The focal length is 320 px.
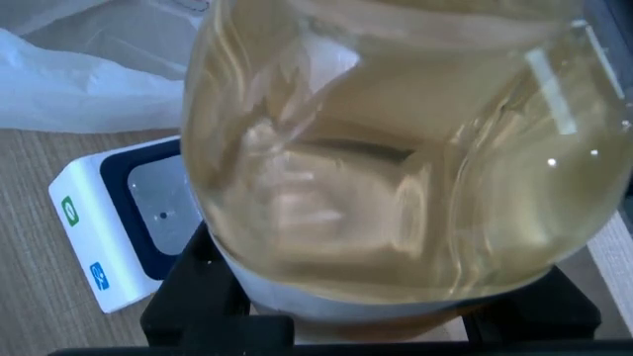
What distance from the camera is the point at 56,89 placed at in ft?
0.59

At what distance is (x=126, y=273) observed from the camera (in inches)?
7.57

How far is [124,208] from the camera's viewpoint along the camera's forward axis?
201mm

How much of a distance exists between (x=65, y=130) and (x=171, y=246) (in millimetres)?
117

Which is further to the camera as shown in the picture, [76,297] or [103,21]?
[103,21]

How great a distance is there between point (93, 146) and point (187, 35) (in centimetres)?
17.3

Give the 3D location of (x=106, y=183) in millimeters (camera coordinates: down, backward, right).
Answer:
(5, -198, -130)

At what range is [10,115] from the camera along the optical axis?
0.20 meters

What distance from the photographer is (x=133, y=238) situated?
198mm

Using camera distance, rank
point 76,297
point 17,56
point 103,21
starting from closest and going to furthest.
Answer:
1. point 17,56
2. point 76,297
3. point 103,21

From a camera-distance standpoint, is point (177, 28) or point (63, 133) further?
point (177, 28)

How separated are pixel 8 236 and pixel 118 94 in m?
0.12

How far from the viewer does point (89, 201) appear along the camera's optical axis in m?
0.20

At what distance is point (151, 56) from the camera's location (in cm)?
30.8

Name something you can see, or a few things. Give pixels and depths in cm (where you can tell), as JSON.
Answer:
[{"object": "bottle", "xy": [397, 169]}, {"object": "shopping bag", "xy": [89, 68], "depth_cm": 19.6}, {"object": "barcode scanner", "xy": [125, 227], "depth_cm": 19.7}]

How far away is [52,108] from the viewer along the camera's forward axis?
19.7cm

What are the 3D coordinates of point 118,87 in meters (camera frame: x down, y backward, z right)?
(-0.057, -0.203, -0.126)

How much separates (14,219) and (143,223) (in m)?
0.09
